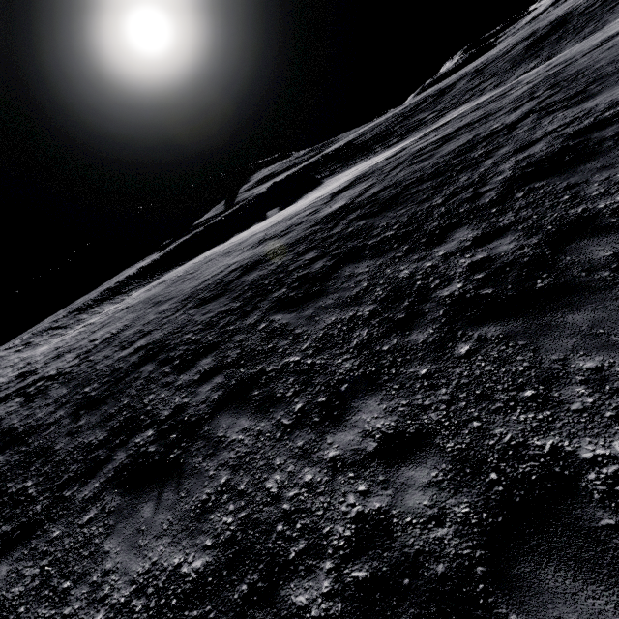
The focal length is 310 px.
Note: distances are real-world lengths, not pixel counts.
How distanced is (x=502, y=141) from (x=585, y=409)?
8759 millimetres

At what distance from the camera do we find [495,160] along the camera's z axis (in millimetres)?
7957

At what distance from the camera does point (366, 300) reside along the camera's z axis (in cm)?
575

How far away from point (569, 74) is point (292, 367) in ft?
46.5

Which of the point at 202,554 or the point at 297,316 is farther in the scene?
the point at 297,316

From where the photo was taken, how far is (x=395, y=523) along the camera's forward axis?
2762mm

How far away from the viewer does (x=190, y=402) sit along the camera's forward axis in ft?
18.8

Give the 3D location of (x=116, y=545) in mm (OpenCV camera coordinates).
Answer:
(-2455, 3008, 3938)

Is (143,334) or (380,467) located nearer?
(380,467)

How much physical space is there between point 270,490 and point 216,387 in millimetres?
2598

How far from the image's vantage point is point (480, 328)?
402 centimetres

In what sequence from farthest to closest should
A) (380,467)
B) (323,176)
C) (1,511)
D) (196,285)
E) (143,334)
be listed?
(323,176) > (196,285) > (143,334) > (1,511) > (380,467)

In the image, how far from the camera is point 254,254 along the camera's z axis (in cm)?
1170

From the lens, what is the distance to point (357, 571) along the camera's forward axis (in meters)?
2.62

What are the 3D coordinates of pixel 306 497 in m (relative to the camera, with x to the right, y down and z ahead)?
(-0.04, 2.02, 3.32)

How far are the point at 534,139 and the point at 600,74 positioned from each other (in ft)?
13.5

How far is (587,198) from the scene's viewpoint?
5.00m

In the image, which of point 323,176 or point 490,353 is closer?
point 490,353

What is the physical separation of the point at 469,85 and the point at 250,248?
101 feet

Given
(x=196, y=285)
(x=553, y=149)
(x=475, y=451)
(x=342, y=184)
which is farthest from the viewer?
(x=342, y=184)

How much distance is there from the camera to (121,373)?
8266mm

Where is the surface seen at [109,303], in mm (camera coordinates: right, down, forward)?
(-13622, -429, 21109)

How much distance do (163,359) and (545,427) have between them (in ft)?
25.0
